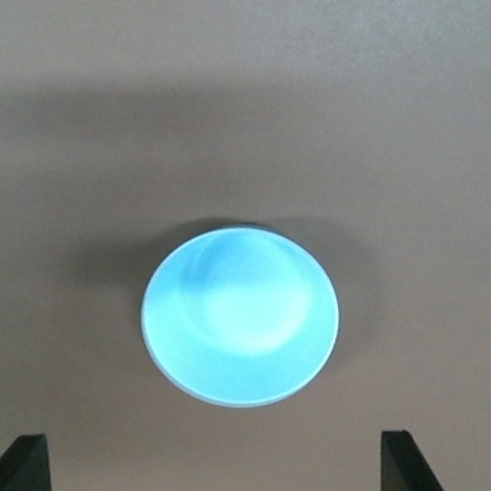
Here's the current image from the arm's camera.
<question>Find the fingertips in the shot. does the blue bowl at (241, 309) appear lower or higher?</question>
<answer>Higher.</answer>
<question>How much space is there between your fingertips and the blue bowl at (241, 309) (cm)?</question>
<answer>21.8 cm.</answer>
